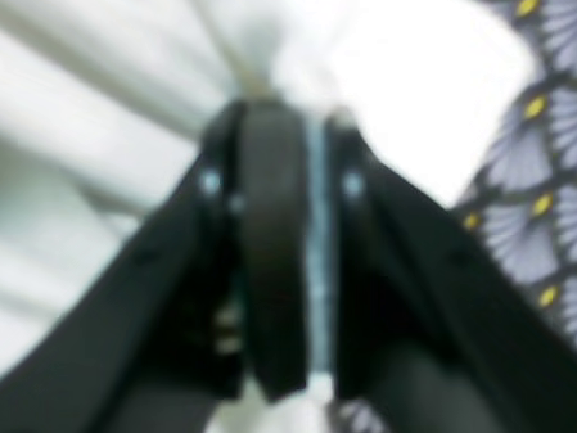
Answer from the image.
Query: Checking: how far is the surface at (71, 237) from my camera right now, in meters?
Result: 0.143
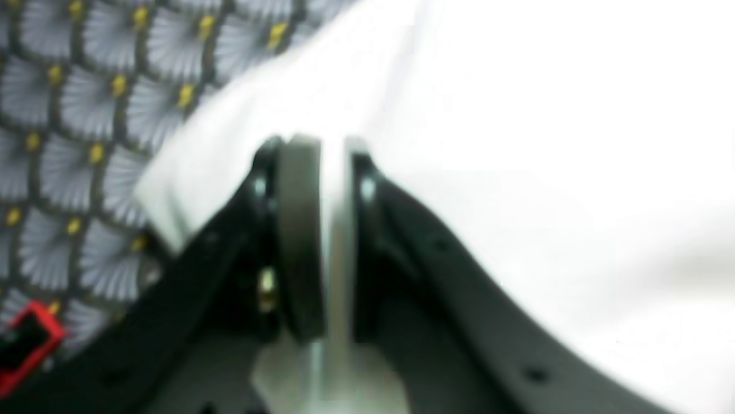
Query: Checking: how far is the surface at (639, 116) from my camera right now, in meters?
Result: 0.147
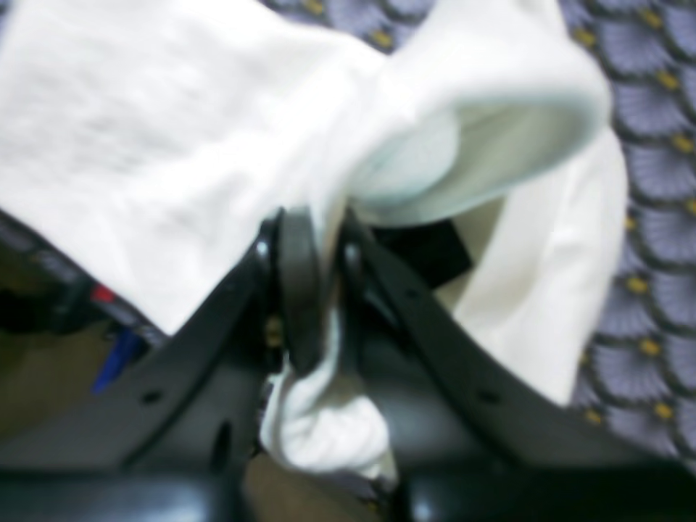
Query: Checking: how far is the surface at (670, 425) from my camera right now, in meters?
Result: 0.181
